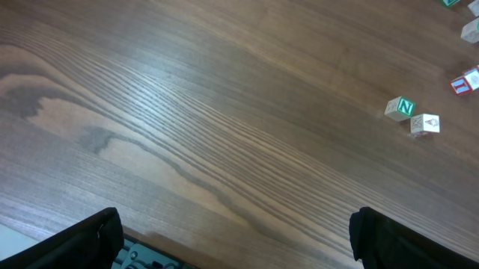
Prompt: Exercise: find the lateral displacement from the fingertips to the pale wooden football-marked cube near (400, 108).
Response: right 27.1 centimeters

Prompt: With 20 centimeters more along my pointing direction, would I still be short of the pale wooden football-marked cube near (400, 108)? Reply YES or NO.
Response: YES

